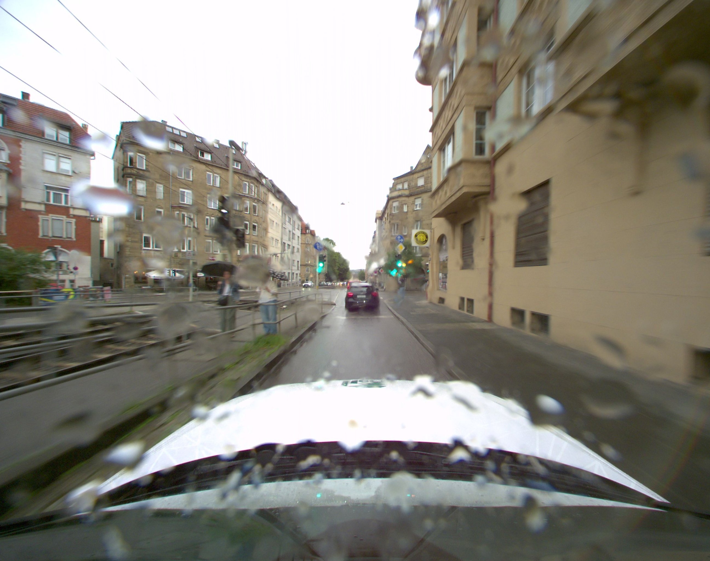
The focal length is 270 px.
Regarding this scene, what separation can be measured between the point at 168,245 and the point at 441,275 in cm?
3770

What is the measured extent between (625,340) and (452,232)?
8.65 metres

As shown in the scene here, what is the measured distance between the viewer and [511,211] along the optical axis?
25.0 feet

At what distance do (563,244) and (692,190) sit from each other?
7.31 ft

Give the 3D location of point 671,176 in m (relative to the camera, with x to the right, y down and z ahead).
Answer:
(4.31, -1.41, 3.68)

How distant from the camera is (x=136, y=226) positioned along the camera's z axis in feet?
111

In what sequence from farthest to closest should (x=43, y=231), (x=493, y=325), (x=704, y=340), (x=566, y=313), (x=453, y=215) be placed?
(x=43, y=231), (x=453, y=215), (x=493, y=325), (x=566, y=313), (x=704, y=340)

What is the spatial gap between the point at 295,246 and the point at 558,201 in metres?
71.6

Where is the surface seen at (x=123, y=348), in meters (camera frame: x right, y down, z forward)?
(-5.85, 1.70, 6.57)

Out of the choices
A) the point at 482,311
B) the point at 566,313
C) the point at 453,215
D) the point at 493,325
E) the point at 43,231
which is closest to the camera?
the point at 566,313

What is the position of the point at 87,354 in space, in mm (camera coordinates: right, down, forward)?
(-6118, 1667, 5962)

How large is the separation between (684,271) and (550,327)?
2755 millimetres

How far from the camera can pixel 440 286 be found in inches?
600

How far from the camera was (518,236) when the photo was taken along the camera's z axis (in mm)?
7358

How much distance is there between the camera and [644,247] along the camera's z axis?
13.2 ft

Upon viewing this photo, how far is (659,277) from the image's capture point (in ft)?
12.5

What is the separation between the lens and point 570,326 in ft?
17.8

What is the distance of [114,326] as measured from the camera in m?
9.62

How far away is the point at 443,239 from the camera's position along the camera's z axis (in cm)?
1469

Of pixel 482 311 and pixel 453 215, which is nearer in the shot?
pixel 482 311

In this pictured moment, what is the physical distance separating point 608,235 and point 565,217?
112cm

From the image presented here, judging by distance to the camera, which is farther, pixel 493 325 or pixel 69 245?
pixel 69 245

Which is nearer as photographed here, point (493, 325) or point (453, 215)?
point (493, 325)
